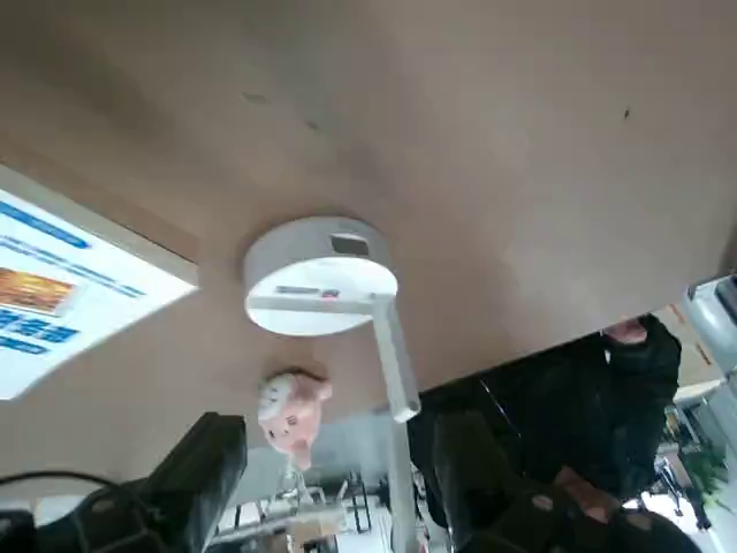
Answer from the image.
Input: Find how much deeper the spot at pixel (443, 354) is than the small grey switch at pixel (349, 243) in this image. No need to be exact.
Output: Roughly 29 cm.
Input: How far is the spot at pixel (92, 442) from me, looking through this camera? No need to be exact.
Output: Roughly 62 cm.
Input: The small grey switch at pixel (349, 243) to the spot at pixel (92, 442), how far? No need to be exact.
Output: Roughly 56 cm.
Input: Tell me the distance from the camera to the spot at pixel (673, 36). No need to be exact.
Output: Roughly 24 cm.
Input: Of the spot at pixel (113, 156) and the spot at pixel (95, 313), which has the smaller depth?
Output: The spot at pixel (113, 156).
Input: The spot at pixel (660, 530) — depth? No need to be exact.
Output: Roughly 8 cm.
